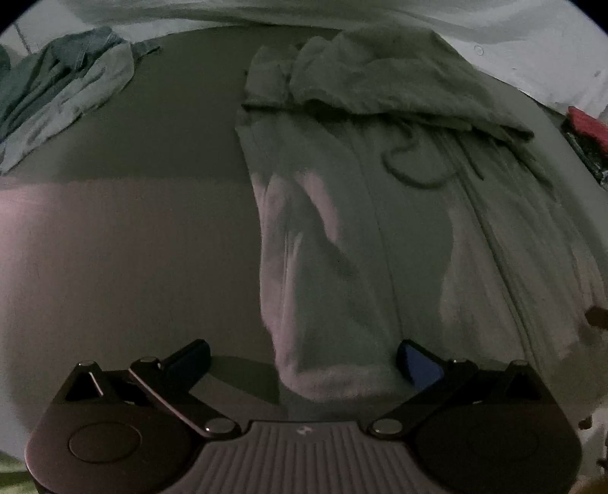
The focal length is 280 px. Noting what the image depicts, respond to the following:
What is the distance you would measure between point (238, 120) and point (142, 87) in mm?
171

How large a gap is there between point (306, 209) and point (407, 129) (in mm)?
150

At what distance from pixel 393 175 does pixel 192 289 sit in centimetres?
17.2

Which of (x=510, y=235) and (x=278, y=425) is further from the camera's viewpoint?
(x=510, y=235)

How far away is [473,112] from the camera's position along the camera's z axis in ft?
0.795

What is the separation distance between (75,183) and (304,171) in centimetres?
20.0

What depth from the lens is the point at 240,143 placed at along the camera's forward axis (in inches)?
8.25

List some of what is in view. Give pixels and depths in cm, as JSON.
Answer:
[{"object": "pale grey zip hoodie", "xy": [399, 212], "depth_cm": 19.0}]

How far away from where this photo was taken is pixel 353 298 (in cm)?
15.7

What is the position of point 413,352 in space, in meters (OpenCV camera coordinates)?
(0.050, 0.036, 0.119)

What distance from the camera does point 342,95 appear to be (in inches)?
8.82

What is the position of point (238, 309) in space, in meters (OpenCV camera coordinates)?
(-0.036, 0.020, 0.152)

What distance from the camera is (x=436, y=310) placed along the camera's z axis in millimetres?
157

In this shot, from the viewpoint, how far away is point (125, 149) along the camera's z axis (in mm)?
199

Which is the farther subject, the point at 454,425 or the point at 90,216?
the point at 90,216

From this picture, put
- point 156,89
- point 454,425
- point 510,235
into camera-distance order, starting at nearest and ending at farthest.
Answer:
1. point 454,425
2. point 510,235
3. point 156,89

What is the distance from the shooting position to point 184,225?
17.1 cm

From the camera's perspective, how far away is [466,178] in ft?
0.717
